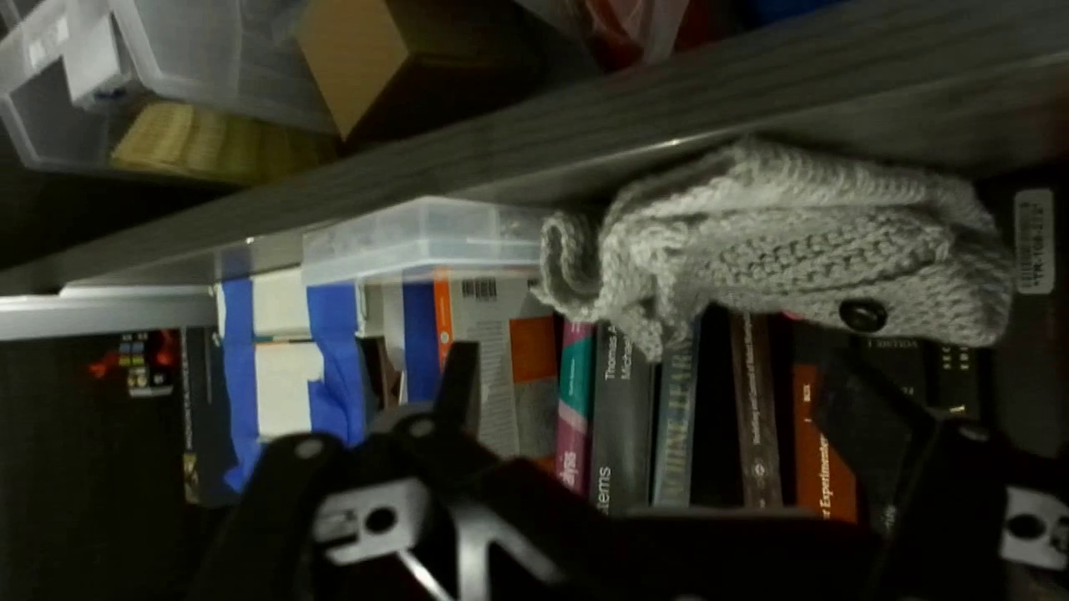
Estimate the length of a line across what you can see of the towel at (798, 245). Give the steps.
Actual span ≈ 19.4 cm
Edges: (540, 256), (999, 237)
Apparent span = √((999 − 540)² + (256 − 237)²) = 459 px
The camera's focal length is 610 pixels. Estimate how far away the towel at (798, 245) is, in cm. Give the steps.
Depth = focal length × actual span / apparent span = 610 × 19.4 / 459 = 25.8 cm
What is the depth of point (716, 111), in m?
0.164
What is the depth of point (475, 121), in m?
0.211
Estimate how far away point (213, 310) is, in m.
0.565
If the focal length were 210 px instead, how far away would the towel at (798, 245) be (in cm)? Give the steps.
Depth = focal length × actual span / apparent span = 210 × 19.4 / 459 = 8.9 cm
